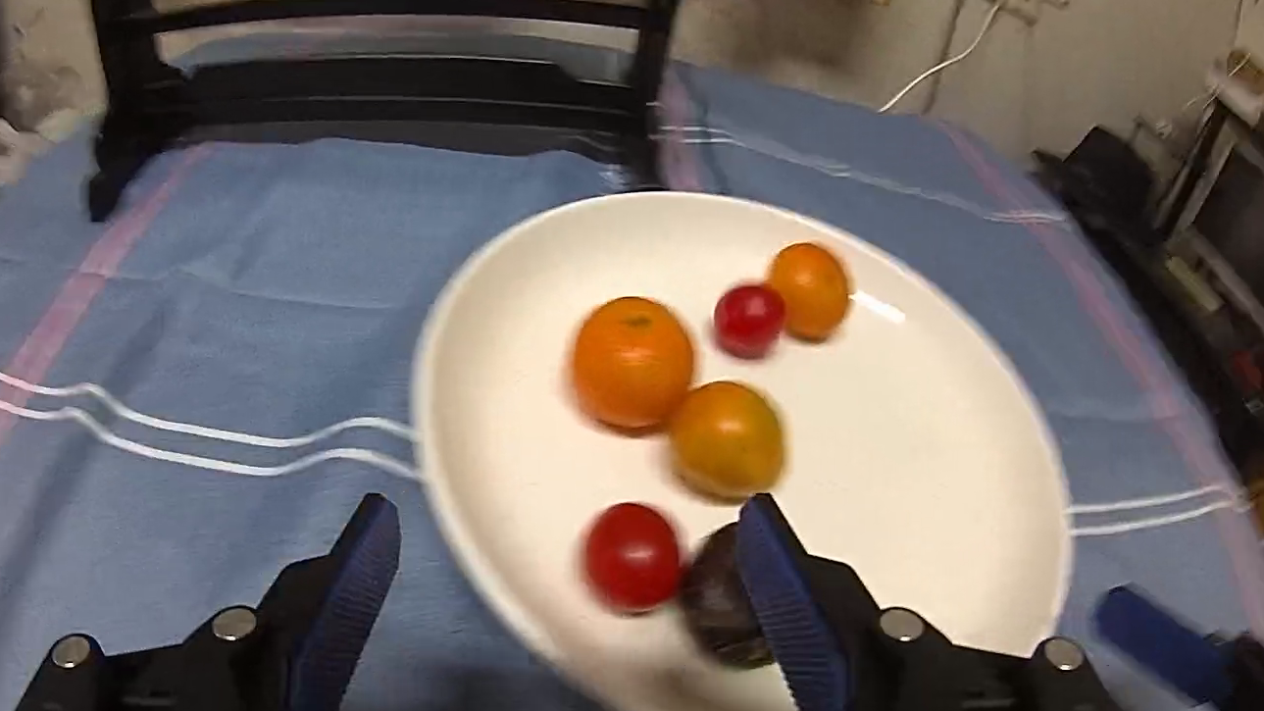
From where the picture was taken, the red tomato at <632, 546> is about 150 mm away.
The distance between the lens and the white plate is 215 mm.
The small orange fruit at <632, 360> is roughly 41 mm across.
